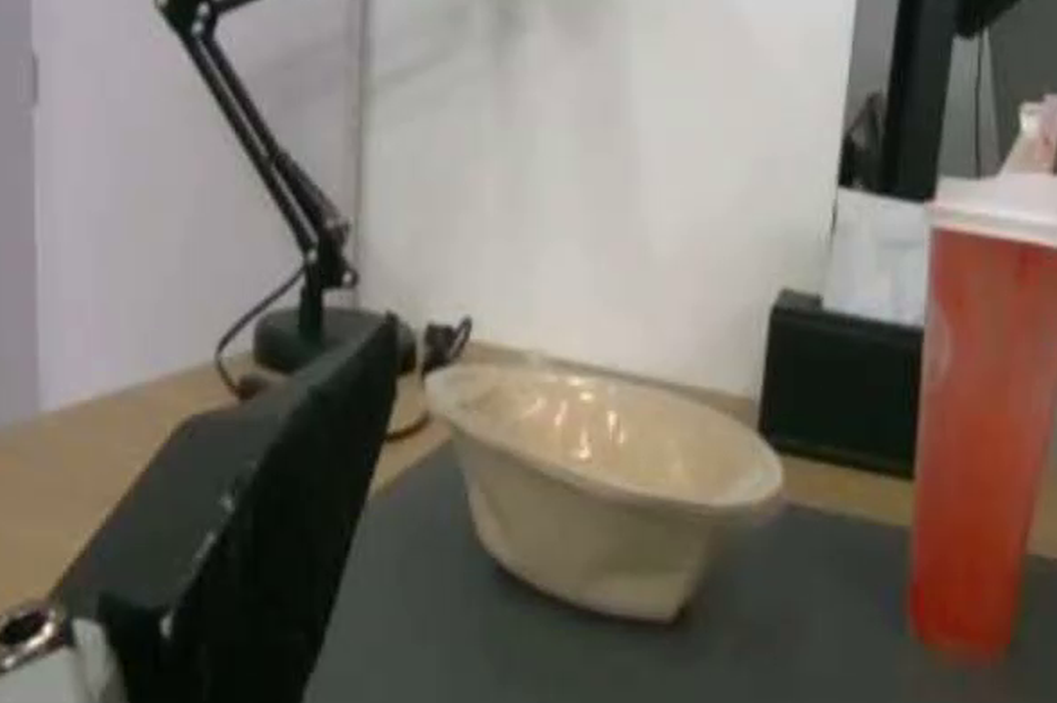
**Question:** Would you say the cup located at [1009, 234] is wider than 6 inches? (yes/no)
**Answer:** No

**Question:** Estimate how far from the lens the shallow beige bowl located at [609, 485] is. Measure in inches. Leave out the unit.
**Answer:** 16.0

